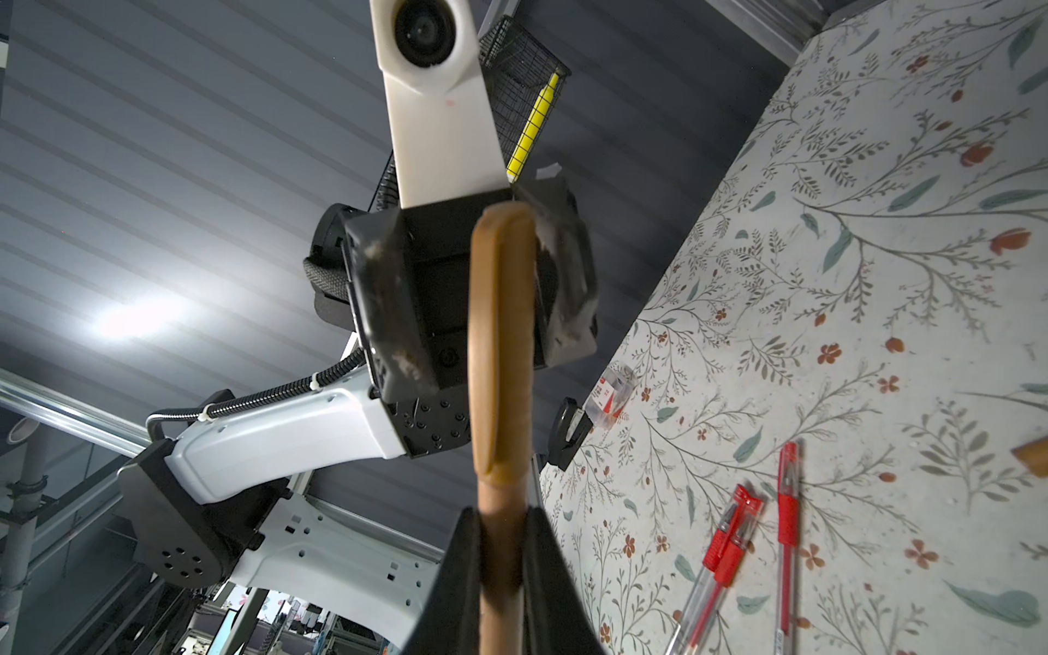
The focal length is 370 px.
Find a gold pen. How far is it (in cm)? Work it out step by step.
Pixel: (498, 543)
Endpoints: (472, 428), (530, 429)
Apparent size = sqrt((530 - 472)^2 + (429 - 428)^2) = 58 px
Real size: about 1.2 cm
Depth = focal length * real size / apparent size = 370 * 1.2 / 58 = 7.7 cm
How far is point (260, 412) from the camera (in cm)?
26.8
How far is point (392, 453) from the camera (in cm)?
24.7
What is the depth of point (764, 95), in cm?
53.2
